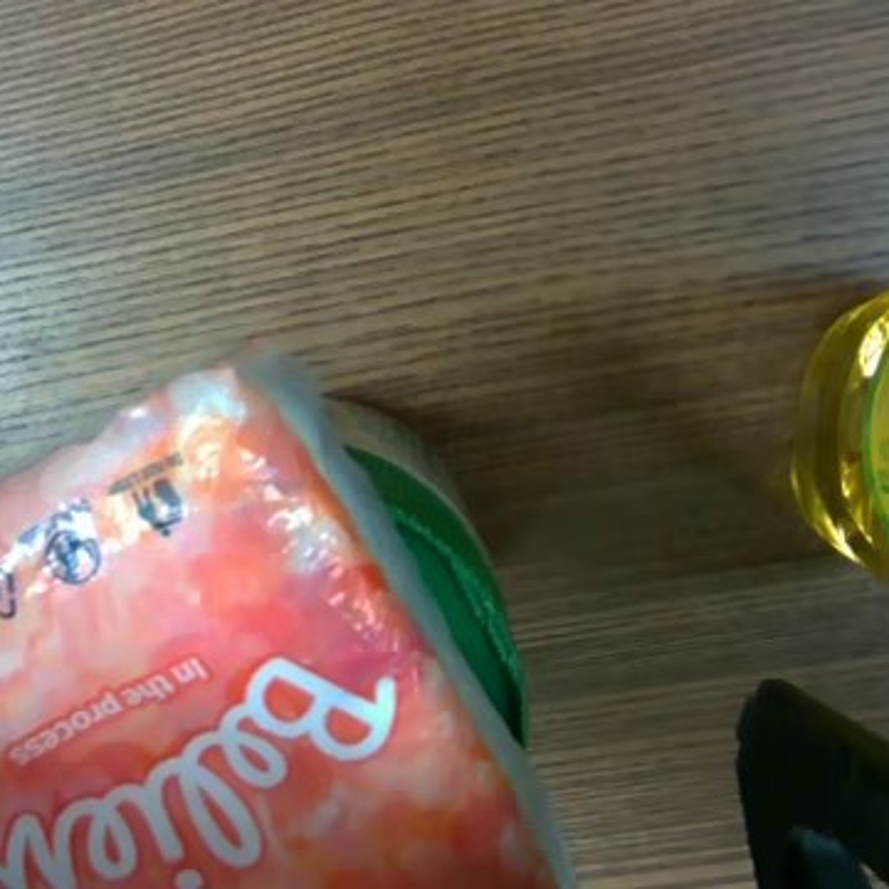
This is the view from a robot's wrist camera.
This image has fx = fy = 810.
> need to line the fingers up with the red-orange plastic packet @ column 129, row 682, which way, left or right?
left
